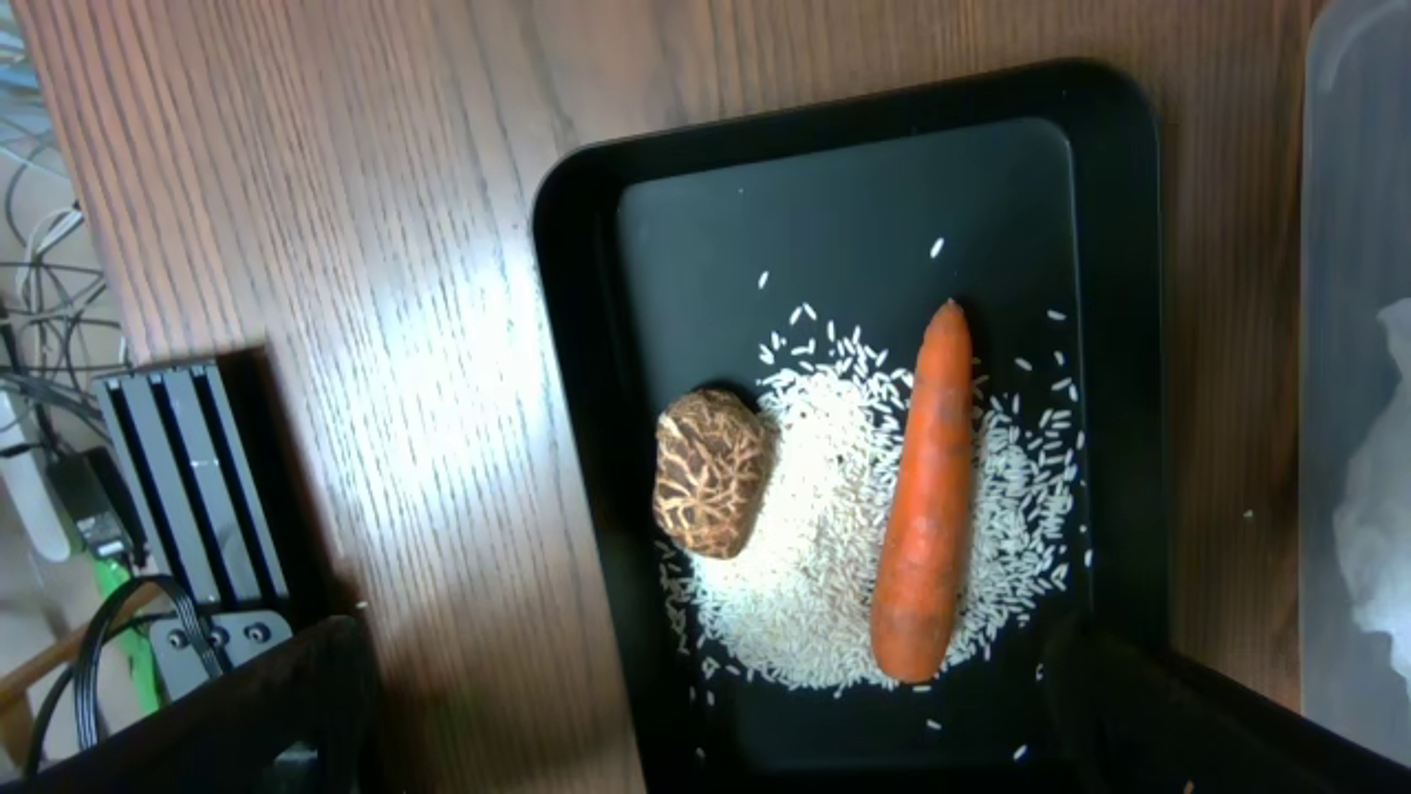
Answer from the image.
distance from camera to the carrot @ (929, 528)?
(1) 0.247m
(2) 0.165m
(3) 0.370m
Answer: 1
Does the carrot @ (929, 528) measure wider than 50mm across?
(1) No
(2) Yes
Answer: 1
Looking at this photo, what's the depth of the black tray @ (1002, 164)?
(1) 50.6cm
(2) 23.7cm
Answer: 2
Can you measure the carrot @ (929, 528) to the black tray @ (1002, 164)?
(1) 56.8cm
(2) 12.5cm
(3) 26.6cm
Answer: 2
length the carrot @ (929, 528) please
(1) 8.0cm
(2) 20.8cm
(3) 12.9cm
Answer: 3
